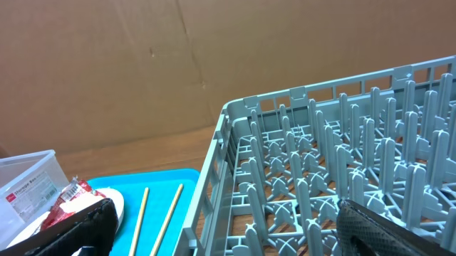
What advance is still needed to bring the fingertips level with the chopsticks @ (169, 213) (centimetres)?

~20.1 centimetres

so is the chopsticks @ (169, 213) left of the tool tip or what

Yes

